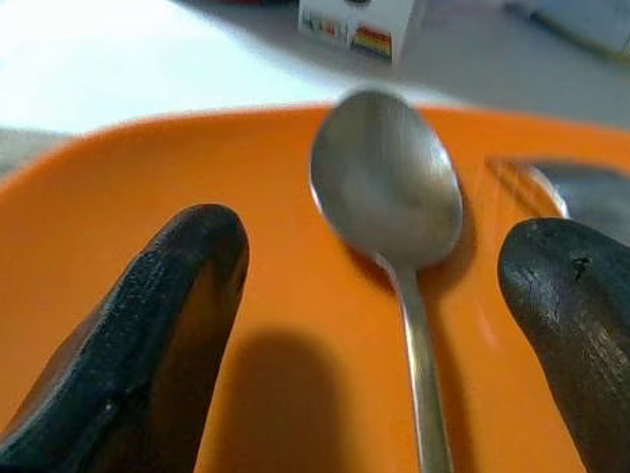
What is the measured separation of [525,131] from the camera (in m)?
0.165

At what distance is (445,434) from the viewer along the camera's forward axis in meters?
0.101

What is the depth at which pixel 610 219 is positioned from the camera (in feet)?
0.402

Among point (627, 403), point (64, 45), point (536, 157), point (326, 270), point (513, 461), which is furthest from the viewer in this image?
point (64, 45)

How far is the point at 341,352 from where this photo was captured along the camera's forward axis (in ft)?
0.365

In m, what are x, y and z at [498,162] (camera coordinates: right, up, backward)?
(0.053, 0.021, -0.155)

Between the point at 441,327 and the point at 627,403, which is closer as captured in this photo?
the point at 627,403

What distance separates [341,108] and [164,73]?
3.01 inches

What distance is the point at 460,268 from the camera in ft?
0.430

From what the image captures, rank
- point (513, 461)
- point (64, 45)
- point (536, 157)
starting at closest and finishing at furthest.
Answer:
point (513, 461)
point (536, 157)
point (64, 45)

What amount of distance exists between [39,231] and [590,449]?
4.04 inches

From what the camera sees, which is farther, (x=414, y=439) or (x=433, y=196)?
(x=433, y=196)

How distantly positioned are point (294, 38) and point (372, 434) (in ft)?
0.554

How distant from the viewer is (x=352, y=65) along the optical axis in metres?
0.213

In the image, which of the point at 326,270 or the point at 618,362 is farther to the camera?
the point at 326,270

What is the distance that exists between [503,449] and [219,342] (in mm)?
57

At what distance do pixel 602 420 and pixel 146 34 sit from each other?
0.649 ft

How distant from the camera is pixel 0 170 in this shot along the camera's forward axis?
0.141 metres

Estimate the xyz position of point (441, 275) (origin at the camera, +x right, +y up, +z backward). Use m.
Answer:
(0.030, -0.009, -0.129)

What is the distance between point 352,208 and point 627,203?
6.5 centimetres

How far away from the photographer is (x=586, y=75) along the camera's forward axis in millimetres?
235

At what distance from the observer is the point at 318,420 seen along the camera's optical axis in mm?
101

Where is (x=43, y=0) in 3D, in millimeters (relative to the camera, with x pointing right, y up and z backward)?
(-108, 94, -215)
